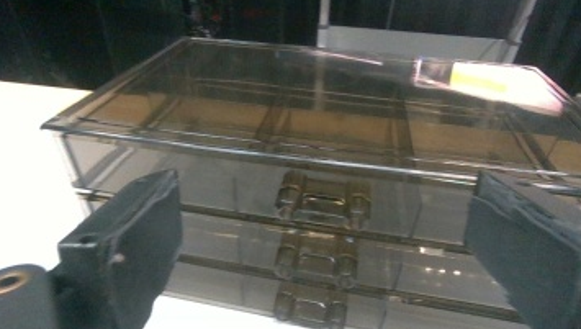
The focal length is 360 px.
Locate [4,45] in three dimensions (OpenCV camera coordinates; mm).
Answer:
(-936, -390, 1151)

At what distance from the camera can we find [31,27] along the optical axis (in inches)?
47.18

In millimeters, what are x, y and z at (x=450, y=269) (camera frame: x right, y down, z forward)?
(66, 43, 145)

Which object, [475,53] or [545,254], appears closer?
[545,254]

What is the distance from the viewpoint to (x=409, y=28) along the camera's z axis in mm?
1652

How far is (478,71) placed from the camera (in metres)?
0.218

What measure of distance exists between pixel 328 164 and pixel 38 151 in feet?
0.961

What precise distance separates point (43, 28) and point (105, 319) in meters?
1.520

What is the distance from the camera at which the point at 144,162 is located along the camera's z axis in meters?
0.144

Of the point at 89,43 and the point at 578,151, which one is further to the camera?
the point at 89,43

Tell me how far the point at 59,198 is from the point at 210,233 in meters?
0.166

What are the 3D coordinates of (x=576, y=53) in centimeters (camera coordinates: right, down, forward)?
(143.0, -55.6, 178.3)

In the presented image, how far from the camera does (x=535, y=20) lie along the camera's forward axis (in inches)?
68.78

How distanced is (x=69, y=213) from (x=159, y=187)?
207mm

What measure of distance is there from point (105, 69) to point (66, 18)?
0.200 meters

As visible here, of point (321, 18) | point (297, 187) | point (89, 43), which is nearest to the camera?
point (297, 187)

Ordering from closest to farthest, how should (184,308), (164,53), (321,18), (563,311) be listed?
(563,311) < (184,308) < (164,53) < (321,18)

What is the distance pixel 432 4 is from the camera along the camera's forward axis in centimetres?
157.1

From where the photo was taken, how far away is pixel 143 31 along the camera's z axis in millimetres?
1325

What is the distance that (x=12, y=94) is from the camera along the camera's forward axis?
43.2 cm

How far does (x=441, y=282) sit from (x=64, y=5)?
1460 millimetres

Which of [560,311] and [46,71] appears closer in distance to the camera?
[560,311]

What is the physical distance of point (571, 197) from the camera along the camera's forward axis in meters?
0.116
